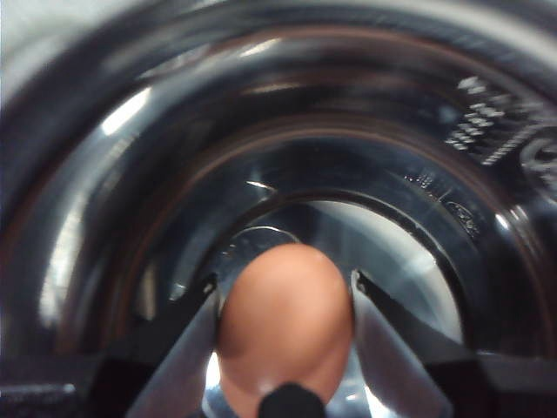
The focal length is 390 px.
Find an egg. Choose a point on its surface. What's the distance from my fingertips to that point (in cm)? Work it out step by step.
Where the fingertips would meet: at (285, 283), depth ≈ 13.4 cm
Egg: at (287, 322), depth ≈ 10.8 cm
Forward = object depth - fingertip depth = 10.8 - 13.4 = -2.6 cm
Right of the fingertips ≈ 0.1 cm
Down from the fingertips ≈ 0.6 cm
Total distance = √(forward² + right² + down²) = √((-2.6)² + 0.1² + 0.6²) = 2.7 cm
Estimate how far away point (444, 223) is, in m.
0.19
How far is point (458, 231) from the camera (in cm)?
18.6
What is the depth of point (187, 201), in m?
0.18
